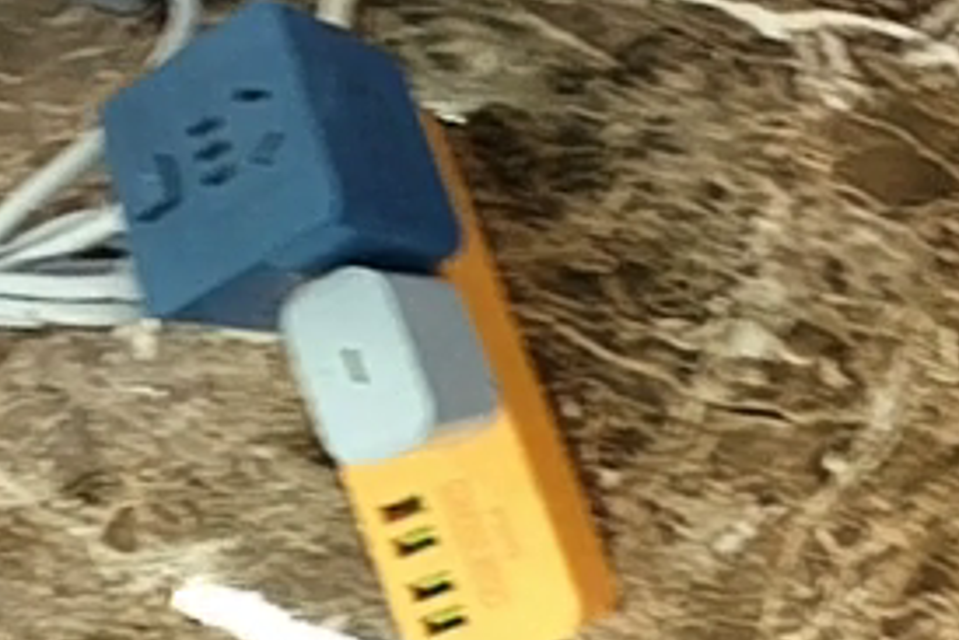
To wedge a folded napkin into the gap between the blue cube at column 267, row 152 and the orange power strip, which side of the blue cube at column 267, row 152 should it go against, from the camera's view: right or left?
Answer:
right
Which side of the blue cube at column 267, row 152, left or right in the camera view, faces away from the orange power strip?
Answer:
left
